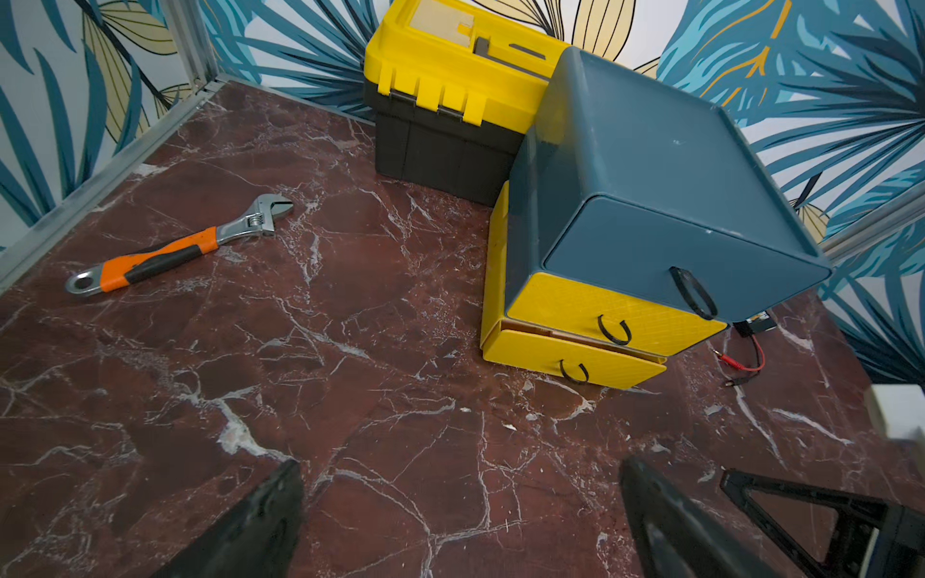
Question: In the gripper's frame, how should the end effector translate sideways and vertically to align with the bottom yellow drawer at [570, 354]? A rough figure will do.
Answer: 4 inches right, 5 inches down

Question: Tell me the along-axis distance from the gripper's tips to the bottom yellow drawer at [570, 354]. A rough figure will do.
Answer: 8 inches

